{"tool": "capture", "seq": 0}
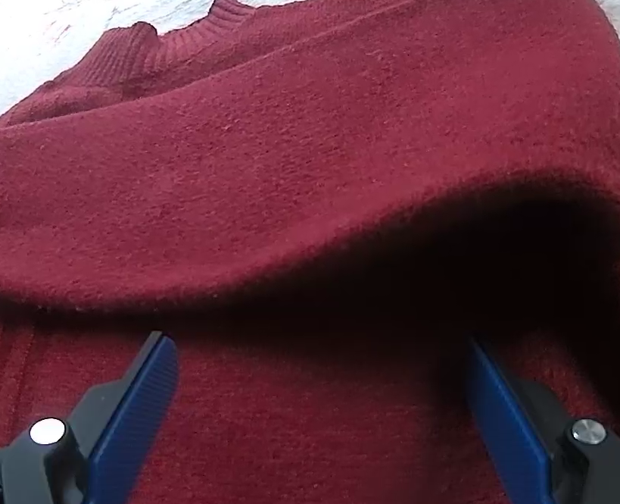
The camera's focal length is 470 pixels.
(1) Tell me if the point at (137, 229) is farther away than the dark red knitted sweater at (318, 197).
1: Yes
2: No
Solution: 1
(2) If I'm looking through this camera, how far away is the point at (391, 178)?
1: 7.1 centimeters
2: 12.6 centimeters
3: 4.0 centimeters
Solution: 2
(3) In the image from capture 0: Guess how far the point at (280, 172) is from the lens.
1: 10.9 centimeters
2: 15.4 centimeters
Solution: 2
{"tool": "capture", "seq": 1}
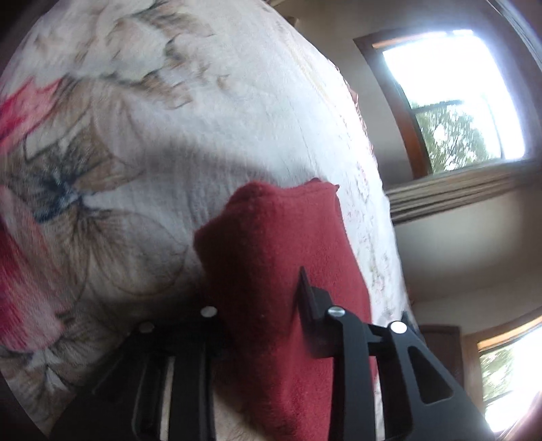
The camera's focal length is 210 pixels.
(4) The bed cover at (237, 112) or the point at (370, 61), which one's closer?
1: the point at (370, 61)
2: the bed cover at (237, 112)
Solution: 2
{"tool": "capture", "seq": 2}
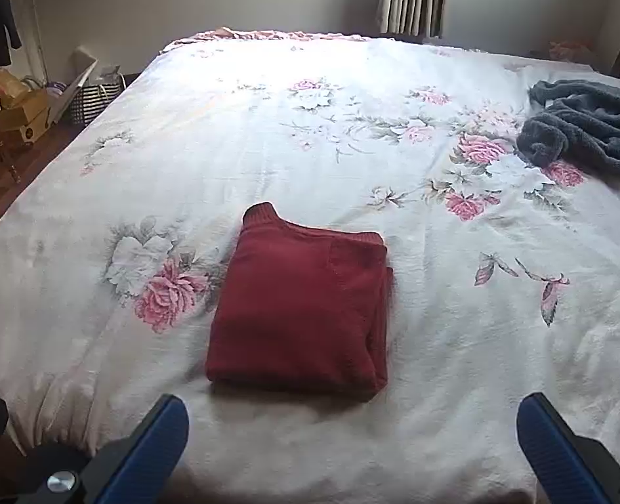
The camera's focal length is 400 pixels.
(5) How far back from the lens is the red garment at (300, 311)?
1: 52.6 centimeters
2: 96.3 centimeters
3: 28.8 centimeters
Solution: 1
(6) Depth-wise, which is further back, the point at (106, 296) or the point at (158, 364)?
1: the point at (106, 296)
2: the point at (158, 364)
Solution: 1
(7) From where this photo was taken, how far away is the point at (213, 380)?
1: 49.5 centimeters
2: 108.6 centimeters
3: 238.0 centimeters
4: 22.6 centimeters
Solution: 1
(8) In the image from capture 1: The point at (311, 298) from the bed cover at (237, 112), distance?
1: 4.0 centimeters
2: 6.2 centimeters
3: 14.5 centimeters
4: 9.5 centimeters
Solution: 3
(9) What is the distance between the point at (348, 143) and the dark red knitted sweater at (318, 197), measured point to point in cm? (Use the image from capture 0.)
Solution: 2.1 centimeters.
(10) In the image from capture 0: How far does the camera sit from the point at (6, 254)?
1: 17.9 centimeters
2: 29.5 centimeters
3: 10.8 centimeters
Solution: 1
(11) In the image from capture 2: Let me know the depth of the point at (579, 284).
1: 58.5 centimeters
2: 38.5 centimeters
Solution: 1
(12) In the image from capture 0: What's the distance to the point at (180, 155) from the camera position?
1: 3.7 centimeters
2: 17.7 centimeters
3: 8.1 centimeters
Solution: 2
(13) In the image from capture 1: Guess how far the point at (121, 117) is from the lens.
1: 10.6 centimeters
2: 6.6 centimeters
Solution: 2
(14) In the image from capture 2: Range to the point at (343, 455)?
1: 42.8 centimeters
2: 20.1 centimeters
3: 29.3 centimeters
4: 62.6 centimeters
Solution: 1
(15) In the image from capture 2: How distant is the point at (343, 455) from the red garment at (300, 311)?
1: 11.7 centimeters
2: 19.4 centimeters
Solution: 2
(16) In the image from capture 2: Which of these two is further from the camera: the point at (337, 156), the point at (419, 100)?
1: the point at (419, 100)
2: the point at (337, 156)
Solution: 1
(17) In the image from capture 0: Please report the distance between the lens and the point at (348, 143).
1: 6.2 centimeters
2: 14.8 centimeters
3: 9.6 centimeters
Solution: 2
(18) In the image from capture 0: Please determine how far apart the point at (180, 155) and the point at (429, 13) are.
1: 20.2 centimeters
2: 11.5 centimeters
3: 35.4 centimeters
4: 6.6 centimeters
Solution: 2
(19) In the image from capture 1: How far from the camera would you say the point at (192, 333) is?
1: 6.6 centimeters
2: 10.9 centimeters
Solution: 1
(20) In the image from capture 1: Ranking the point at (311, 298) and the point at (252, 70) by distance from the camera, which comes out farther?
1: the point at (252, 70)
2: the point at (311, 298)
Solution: 1
